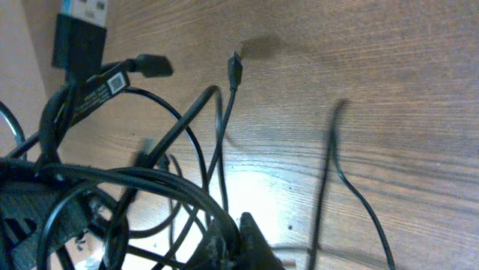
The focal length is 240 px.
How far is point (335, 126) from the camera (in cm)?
19.5
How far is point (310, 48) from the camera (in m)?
0.193
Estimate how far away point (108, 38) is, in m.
0.387
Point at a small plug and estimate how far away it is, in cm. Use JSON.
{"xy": [235, 67], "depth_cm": 23.3}
